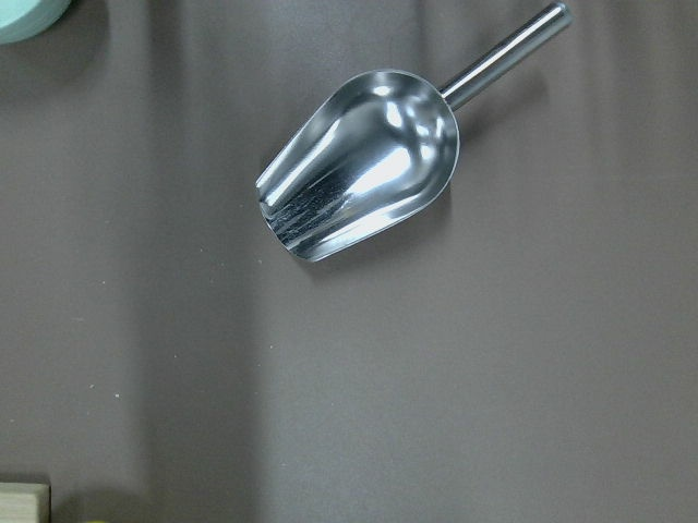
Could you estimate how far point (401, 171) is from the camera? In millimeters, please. 349
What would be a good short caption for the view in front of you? Scoop on a grey tabletop
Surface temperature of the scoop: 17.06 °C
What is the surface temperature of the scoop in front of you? The scoop's surface temperature is 17.06 °C.
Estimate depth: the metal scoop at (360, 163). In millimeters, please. 349
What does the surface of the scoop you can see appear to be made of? Shiny metal, likely stainless steel
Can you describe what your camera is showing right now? A shiny metal scoop lies on a plain grey surface, with a pale green object partly visible at the top left and a cream-coloured object and a bit of something yellow at the bottom left.
